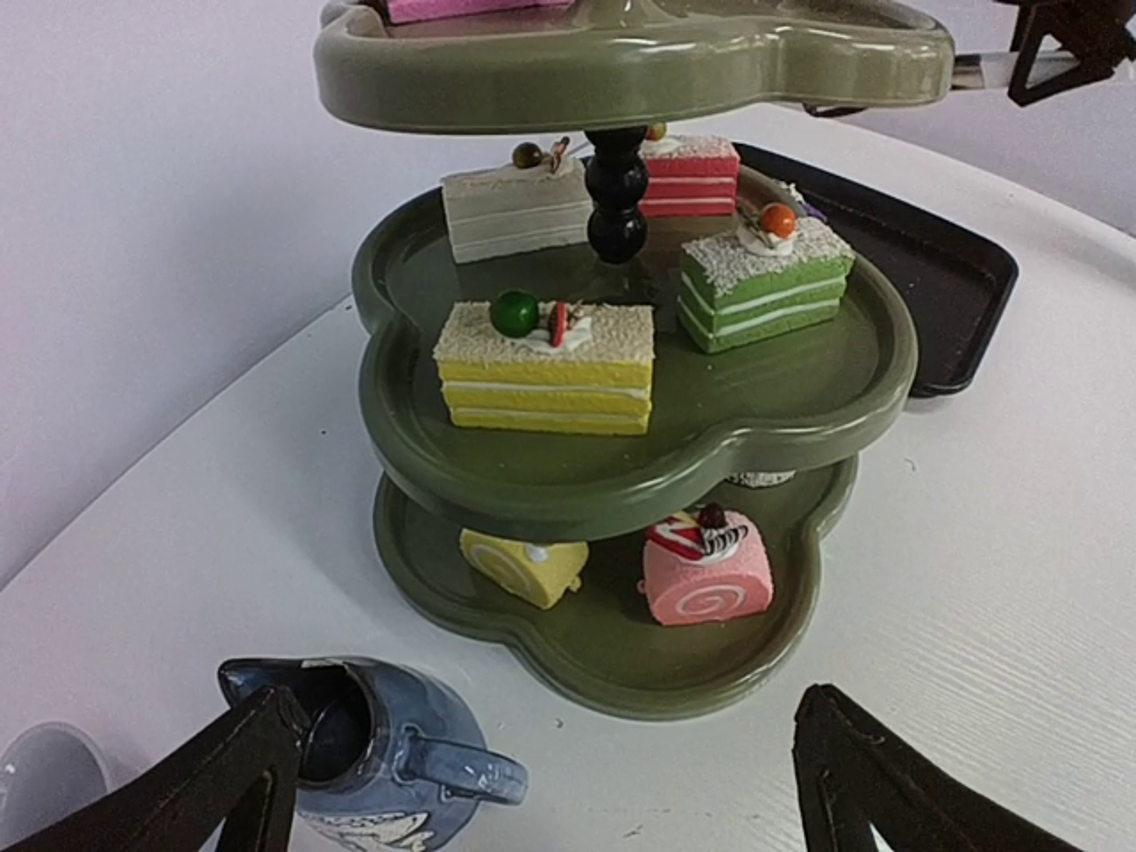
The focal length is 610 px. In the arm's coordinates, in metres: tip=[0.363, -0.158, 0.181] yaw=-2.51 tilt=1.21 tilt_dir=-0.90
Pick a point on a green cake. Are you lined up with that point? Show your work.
Green cake: at (742, 297)
Spot straight below the gripper: (602, 822)
Error right in the picture ≈ 0.065 m
Error up in the picture ≈ 0.141 m
Picture right, in the arm's axes = (cos(yaw), sin(yaw)) = (cos(-2.51), sin(-2.51)) = (-0.807, -0.590)
Picture up, in the arm's axes = (-sin(yaw), cos(yaw)) = (0.590, -0.807)
Move = error right · picture right + error up · picture up = 0.065 · (-0.807, -0.590) + 0.141 · (0.590, -0.807) = (0.031, -0.152) m
New position = tip + move = (0.363, -0.158) + (0.031, -0.152) = (0.394, -0.310) m
Length of the move = √(0.031² + (-0.152)²) = 0.155 m
Lined up (within 0.02 m)? 0.155 ≥ 0.02, so no
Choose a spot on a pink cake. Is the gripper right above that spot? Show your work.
Pink cake: at (703, 575)
Spot straight below the gripper: (602, 822)
Error right in the picture ≈ 0.050 m
Error up in the picture ≈ 0.096 m
Picture right, in the arm's axes = (cos(yaw), sin(yaw)) = (cos(-2.51), sin(-2.51)) = (-0.807, -0.590)
Picture up, in the arm's axes = (-sin(yaw), cos(yaw)) = (0.590, -0.807)
Move = error right · picture right + error up · picture up = 0.050 · (-0.807, -0.590) + 0.096 · (0.590, -0.807) = (0.016, -0.107) m
New position = tip + move = (0.363, -0.158) + (0.016, -0.107) = (0.379, -0.265) m
Length of the move = √(0.016² + (-0.107)²) = 0.108 m
Lined up (within 0.02 m)? 0.108 ≥ 0.02, so no
